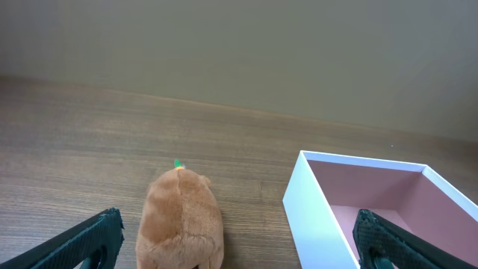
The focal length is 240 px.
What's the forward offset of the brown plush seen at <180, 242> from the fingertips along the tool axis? around 2.9 inches
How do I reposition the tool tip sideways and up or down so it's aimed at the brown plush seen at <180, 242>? 2.0 inches left, 3.9 inches down
